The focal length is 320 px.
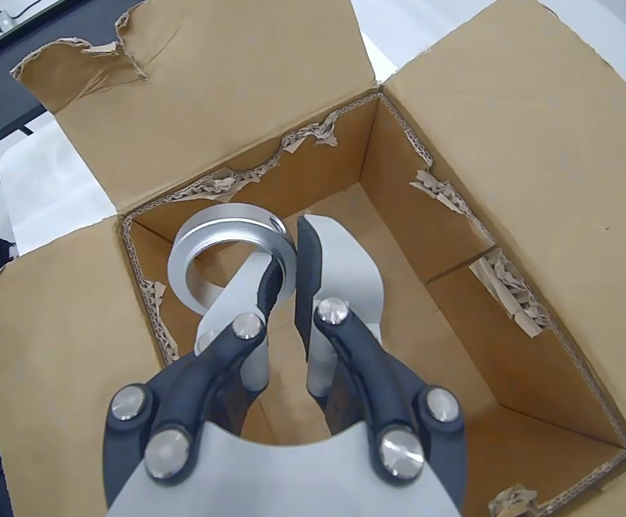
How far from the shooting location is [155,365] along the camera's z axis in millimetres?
208

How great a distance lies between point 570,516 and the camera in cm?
18.1

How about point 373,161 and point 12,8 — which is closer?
point 373,161

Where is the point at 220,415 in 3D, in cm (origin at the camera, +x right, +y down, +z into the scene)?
(-2.1, 3.6, 7.5)

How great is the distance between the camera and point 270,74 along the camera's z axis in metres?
0.22

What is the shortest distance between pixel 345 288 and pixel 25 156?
0.57 meters

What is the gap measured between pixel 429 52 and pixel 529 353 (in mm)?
236

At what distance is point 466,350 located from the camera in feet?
1.15

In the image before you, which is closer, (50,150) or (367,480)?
(367,480)

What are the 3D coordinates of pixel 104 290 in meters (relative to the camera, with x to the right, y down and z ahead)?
(-0.146, 0.024, 0.219)

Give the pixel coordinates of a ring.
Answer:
[216, 224]

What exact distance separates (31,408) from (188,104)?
9.03 inches

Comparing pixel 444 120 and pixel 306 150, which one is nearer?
pixel 444 120

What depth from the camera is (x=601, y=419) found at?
19.9cm

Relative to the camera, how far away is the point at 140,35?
0.20 m

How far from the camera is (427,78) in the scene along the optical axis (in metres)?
0.23

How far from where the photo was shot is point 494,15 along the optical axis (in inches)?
8.47

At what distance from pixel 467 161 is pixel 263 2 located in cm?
18.5
